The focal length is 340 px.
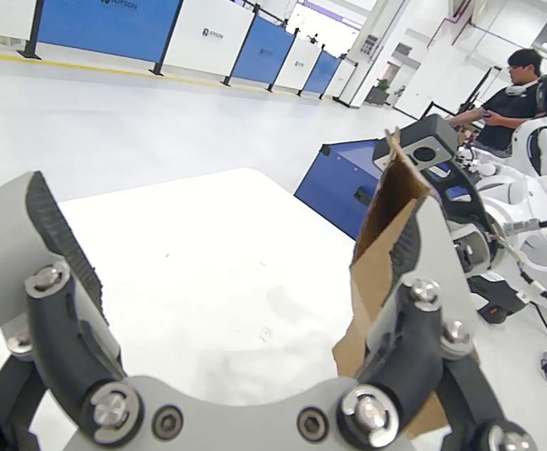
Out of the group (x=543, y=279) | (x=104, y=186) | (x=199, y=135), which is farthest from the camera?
(x=199, y=135)

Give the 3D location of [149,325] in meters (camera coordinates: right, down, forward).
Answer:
(-0.134, 0.109, 0.372)

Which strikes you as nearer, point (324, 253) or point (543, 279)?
point (543, 279)

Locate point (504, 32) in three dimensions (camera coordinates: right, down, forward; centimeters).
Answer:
(449.2, -371.2, 646.8)

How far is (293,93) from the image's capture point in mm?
6312

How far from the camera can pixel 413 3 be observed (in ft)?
17.521

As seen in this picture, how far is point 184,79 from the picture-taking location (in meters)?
3.902

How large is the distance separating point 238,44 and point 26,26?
8.477 feet

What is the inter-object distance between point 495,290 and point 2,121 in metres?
3.044

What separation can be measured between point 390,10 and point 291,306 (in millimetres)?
6551

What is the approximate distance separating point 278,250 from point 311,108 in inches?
228.20

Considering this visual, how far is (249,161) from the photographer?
9.084 ft

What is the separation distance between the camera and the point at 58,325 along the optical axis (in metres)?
0.070

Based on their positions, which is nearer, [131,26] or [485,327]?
[485,327]

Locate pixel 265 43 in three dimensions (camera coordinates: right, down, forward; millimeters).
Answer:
(-95, -2576, 4607)

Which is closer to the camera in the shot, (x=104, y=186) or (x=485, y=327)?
(x=104, y=186)

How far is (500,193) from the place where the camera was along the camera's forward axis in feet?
1.223

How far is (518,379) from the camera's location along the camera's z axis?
80.67 inches

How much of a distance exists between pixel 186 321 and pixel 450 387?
13.97 inches

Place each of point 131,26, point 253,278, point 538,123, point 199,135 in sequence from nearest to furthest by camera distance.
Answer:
point 253,278 → point 538,123 → point 199,135 → point 131,26

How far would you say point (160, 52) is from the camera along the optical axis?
3.371 metres

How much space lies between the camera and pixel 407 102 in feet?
23.763

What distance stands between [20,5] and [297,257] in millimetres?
2925
